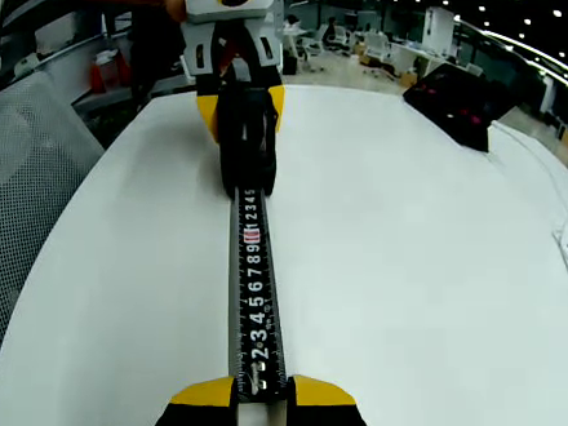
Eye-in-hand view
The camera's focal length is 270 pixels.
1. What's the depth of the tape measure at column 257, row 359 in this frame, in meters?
0.123
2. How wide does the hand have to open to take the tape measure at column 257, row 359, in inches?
1.0
